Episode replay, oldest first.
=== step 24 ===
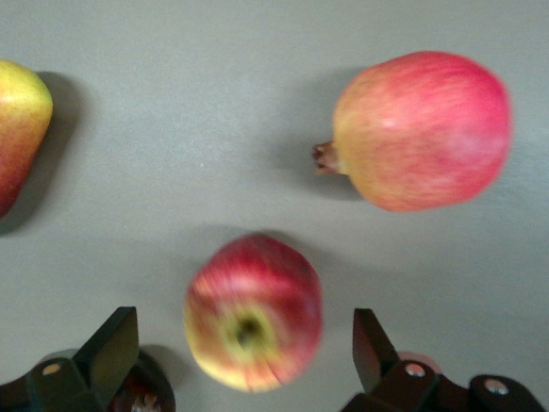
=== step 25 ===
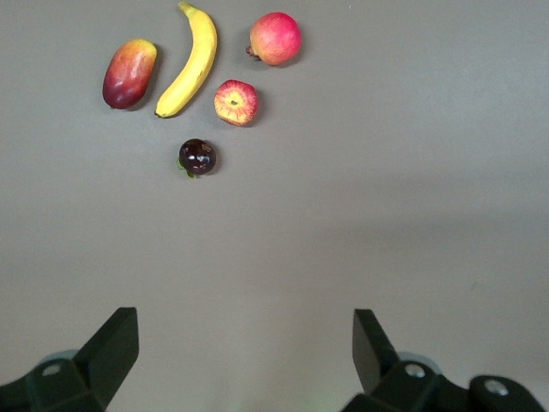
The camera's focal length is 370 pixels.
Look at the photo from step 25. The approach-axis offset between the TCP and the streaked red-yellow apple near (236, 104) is 414 mm.
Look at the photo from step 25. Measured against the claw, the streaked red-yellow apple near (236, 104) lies left.
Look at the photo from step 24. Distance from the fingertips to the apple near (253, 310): 9 mm.
